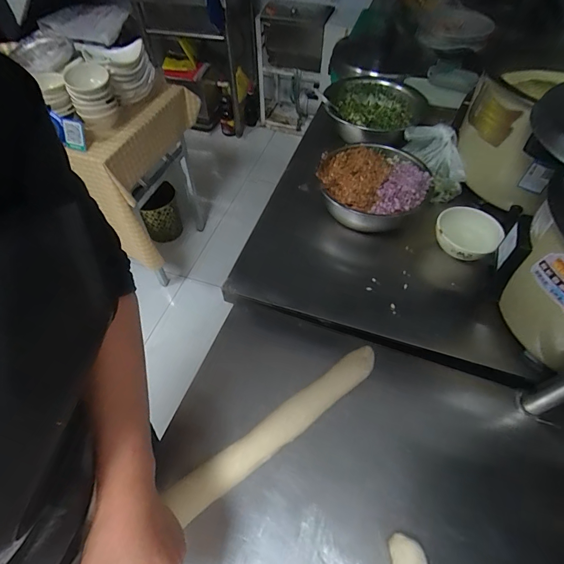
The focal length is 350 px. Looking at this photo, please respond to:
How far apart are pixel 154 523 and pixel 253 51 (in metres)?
2.593

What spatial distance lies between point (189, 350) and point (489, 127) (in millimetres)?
1433

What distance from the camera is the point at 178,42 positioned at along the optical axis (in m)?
2.046

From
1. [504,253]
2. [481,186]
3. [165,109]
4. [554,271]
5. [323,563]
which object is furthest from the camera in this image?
[165,109]

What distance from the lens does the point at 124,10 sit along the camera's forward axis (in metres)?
1.950

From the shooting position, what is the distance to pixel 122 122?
1.147 meters

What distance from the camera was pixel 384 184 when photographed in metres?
0.721

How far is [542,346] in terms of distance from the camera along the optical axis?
0.571 metres

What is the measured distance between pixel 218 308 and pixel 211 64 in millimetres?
1636

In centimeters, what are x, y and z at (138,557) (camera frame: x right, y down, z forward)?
(-11.8, 22.7, 28.7)

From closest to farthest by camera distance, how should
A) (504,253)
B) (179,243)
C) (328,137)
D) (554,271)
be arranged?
(554,271) → (504,253) → (328,137) → (179,243)

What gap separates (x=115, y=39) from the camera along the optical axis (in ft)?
6.861

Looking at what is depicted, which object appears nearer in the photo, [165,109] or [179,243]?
[165,109]

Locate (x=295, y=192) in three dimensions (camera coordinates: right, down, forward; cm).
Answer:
(3.2, -20.5, 79.8)

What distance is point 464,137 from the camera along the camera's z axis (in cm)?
80.8

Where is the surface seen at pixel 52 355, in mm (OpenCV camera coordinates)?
(-153, 49, 233)

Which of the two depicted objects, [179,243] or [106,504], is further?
[179,243]

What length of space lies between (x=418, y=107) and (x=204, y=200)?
185.8cm

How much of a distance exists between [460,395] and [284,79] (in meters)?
2.187

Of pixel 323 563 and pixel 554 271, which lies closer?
pixel 323 563

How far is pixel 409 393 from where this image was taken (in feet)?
2.659

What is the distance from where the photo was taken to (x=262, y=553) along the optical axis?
0.434 metres

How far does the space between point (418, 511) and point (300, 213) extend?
597 mm
